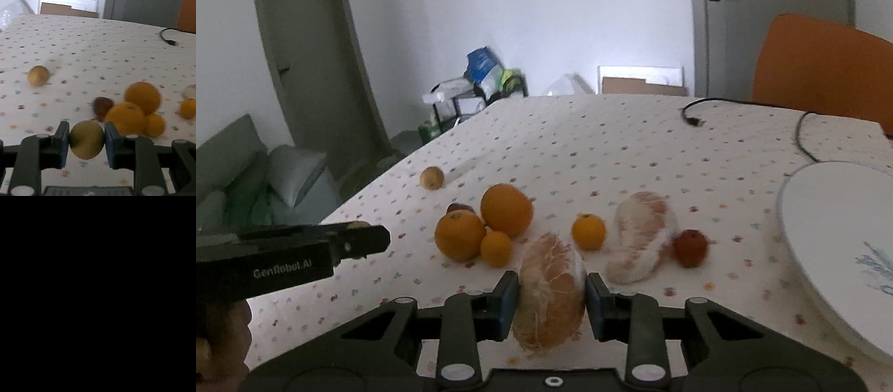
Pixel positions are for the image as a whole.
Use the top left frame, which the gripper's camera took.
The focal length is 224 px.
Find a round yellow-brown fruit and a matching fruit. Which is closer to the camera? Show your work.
Round yellow-brown fruit: at (86, 137), depth ≈ 14.0 cm
Matching fruit: at (38, 75), depth ≈ 27.2 cm
Compare the depths: 14.0 < 27.2
Closer: round yellow-brown fruit
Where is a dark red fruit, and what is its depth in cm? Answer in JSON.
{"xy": [102, 105], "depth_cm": 23.8}
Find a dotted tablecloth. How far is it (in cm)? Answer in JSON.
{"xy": [90, 47], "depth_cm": 40.5}
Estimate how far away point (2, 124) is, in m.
0.214
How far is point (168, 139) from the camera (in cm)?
22.8
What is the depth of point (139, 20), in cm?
176.9
